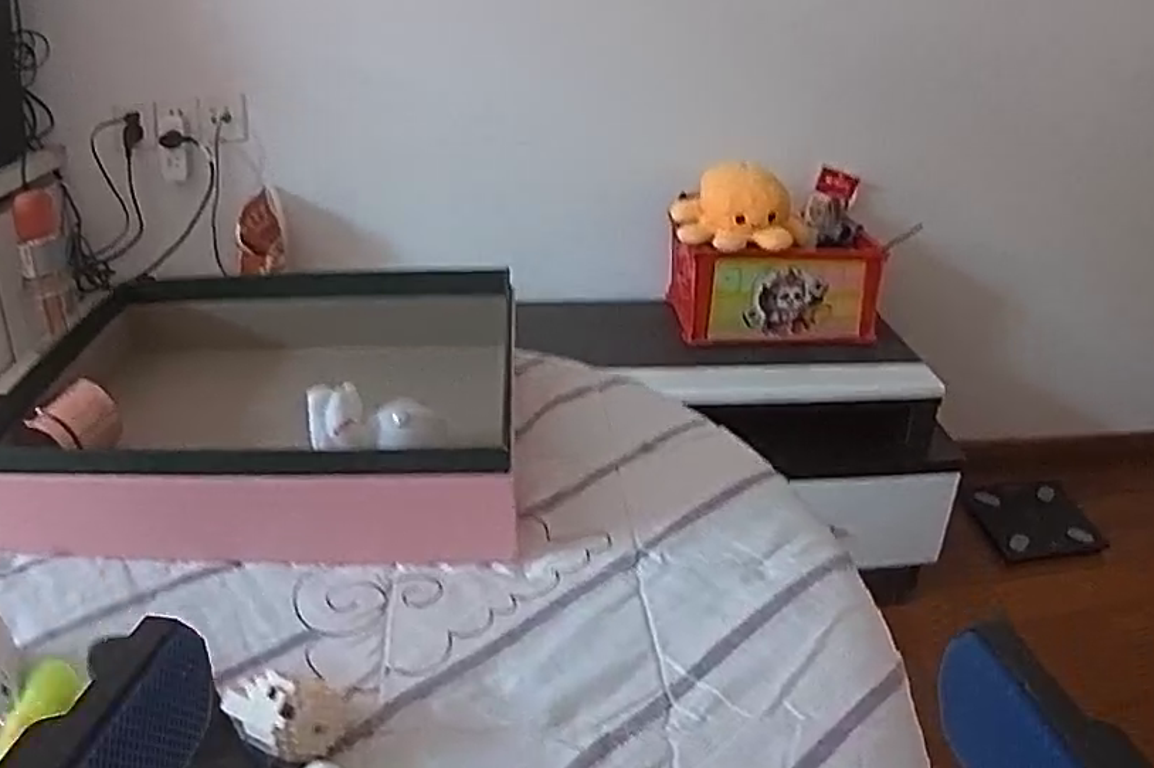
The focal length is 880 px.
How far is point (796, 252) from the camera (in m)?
1.321
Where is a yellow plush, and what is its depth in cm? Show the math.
Position in the image: (739, 206)
Endpoints: (671, 210), (791, 206)
Apparent size = sqrt((791 - 671)^2 + (210 - 206)^2) = 120 px
Physical size: about 19.3 cm
Depth = focal length * physical size / apparent size = 880 * 19.3 / 120 = 141.5 cm
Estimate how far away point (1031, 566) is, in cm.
147.2
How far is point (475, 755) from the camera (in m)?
0.287
